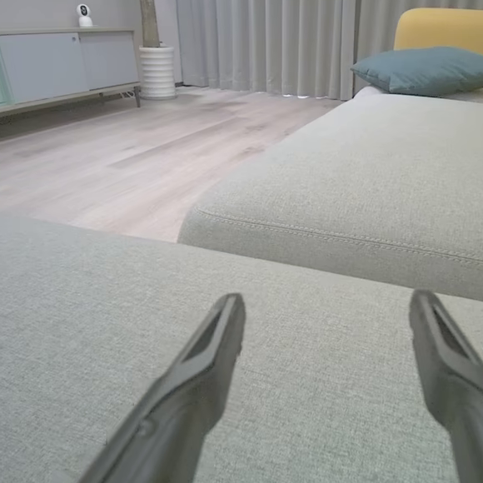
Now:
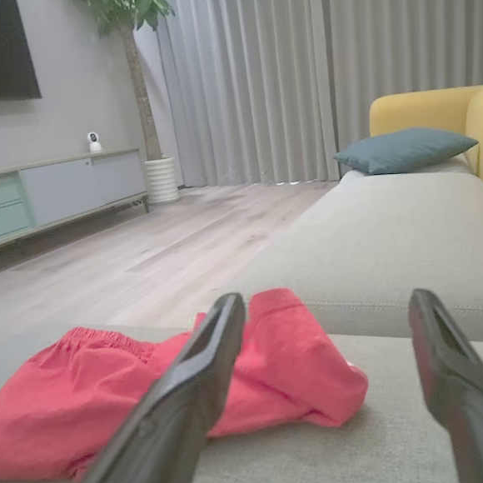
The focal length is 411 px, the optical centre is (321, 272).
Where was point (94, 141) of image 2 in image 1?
[84, 14]
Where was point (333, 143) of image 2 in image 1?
[351, 58]
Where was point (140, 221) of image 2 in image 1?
[129, 115]
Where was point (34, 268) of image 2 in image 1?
[7, 150]
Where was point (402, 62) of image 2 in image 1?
out of view
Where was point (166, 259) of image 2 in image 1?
[151, 159]
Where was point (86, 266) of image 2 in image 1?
[63, 155]
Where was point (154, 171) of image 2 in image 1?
[150, 60]
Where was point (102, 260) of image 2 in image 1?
[81, 151]
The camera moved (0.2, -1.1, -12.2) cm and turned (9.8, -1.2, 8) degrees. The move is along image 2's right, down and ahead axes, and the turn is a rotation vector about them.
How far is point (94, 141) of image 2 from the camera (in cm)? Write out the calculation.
Match in image 1: (84, 14)
Lens distortion: too large to triangulate
Depth by eye ≈ 299.3 cm
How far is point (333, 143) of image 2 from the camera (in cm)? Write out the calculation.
Match in image 1: (351, 58)
Lens distortion: small
With the camera's turn undone = (351, 58) rotated by (-9.8, 1.2, -8) degrees = (334, 138)
Parallax in y = 138 - 143 = -5 px, too small to triangulate
Depth by eye ≈ 367.5 cm
